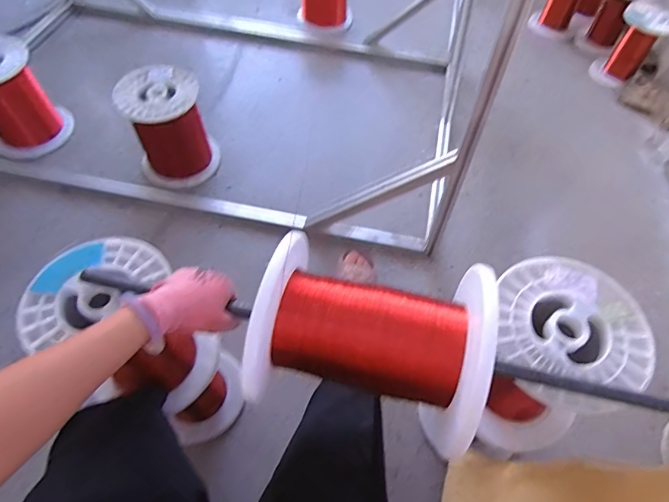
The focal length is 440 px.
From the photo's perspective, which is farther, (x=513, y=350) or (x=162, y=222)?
(x=162, y=222)

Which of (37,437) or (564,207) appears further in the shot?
(564,207)

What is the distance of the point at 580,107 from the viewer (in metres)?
1.446

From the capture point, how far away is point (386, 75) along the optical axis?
1511mm

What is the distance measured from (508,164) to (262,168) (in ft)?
2.407

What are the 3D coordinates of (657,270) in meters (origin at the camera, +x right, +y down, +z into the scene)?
(0.831, 0.050, 1.078)

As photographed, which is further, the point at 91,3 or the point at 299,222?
the point at 91,3

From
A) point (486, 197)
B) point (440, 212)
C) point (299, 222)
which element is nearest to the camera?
point (440, 212)

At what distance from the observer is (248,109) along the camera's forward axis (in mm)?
1408

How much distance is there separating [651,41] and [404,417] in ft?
4.786

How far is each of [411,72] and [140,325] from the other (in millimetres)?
1369

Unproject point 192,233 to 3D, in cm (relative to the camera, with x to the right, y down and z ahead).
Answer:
(-36.6, -4.6, 115.1)

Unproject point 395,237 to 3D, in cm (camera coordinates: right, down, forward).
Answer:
(15.4, -3.4, 108.1)

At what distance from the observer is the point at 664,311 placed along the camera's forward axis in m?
1.026

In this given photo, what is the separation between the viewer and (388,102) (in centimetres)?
144.6

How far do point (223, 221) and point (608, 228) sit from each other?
40.97 inches

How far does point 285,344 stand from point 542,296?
33.1 centimetres

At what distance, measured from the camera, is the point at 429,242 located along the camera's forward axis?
3.466 ft

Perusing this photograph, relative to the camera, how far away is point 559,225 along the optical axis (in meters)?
1.181

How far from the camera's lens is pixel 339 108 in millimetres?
1438

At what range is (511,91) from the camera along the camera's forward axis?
145.8 centimetres

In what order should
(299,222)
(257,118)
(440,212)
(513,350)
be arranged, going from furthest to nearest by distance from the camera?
(257,118) → (299,222) → (440,212) → (513,350)

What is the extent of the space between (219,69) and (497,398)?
130.3cm
